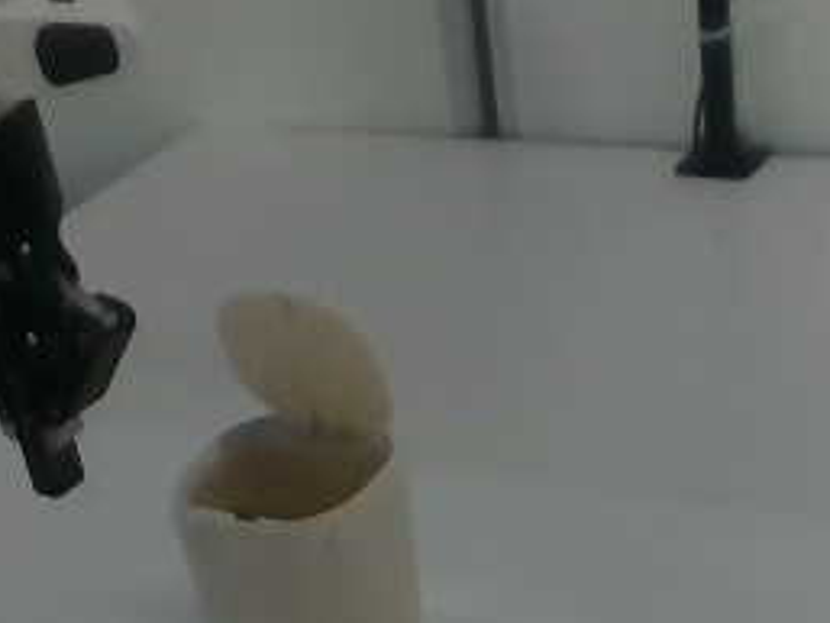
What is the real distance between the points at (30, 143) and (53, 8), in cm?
5.8
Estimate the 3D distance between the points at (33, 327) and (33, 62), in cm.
11.5
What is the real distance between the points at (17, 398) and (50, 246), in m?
0.078
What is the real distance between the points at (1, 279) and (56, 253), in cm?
2.7
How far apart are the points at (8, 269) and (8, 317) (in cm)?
2.1
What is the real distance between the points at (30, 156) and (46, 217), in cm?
2.6
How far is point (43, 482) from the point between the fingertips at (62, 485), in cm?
1.4
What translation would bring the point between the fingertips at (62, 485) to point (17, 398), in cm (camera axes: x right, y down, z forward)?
-1.3, -3.7, -3.6
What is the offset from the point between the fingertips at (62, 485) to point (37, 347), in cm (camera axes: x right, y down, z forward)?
0.0, -5.7, -5.7
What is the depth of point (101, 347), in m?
0.826
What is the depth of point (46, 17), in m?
0.772
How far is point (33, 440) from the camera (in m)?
0.876
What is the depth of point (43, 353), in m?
0.862
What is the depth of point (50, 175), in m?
0.821
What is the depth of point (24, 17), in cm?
76.9
